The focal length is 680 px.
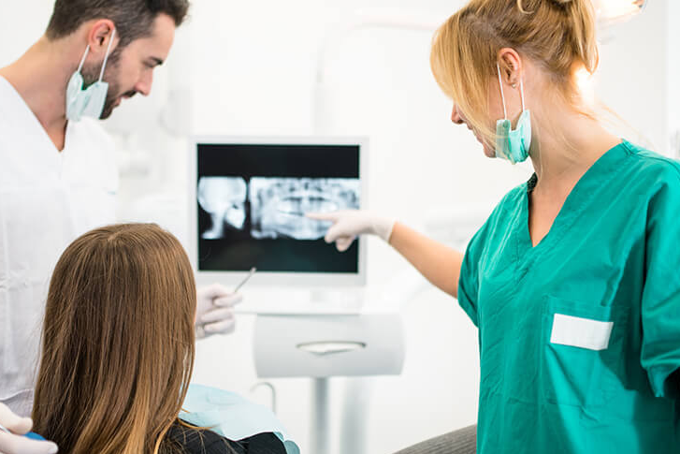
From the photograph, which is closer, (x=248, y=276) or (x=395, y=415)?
(x=248, y=276)

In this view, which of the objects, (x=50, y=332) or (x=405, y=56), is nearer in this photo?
(x=50, y=332)

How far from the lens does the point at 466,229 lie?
80.8 inches

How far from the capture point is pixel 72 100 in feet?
4.71

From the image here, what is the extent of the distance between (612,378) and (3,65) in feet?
7.07

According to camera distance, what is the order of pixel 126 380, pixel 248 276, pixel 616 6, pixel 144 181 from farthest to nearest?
pixel 144 181 > pixel 248 276 > pixel 616 6 > pixel 126 380

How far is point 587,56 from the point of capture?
0.99 metres

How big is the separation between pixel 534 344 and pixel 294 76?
1.85m

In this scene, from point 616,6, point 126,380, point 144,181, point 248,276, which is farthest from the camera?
point 144,181

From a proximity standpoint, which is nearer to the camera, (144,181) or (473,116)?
(473,116)

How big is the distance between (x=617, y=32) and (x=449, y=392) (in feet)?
4.98

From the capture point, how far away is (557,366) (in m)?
0.94

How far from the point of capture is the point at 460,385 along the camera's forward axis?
9.04 ft

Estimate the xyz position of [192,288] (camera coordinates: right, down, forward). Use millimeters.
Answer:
(-223, 93, 1031)

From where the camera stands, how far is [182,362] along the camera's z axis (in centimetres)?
101

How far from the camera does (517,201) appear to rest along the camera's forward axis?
3.80 feet

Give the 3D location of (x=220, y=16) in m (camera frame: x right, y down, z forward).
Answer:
(-0.45, -0.79, 2.53)

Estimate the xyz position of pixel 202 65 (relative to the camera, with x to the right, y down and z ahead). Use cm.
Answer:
(-51, -61, 254)

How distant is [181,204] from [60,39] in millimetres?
708

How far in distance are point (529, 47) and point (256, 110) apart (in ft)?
5.59

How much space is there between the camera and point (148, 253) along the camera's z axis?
98 cm

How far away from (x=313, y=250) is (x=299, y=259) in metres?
0.04

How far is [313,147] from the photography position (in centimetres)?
177
